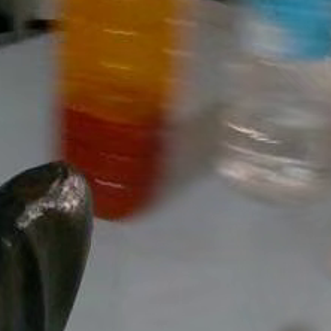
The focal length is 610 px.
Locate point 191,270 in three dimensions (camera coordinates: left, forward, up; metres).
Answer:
(-0.013, 0.287, -0.050)

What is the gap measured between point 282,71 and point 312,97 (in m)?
0.023

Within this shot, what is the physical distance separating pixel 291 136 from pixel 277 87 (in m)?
0.032

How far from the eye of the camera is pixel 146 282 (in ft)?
0.910

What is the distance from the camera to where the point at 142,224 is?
320 mm

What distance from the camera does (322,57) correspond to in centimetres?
31.3

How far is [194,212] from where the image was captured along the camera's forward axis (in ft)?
1.097

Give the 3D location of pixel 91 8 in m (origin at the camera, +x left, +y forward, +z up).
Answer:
(0.033, 0.278, 0.071)

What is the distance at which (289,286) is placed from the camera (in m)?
0.280

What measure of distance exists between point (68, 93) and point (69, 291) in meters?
0.220

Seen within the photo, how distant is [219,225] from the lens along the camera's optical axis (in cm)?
32.4

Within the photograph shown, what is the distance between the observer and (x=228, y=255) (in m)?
0.300

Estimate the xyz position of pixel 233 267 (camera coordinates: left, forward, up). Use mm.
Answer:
(-33, 291, -49)

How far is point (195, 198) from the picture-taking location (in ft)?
1.140

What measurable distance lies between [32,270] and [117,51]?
223 millimetres

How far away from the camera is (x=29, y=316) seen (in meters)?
0.073

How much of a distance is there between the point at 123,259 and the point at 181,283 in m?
0.032
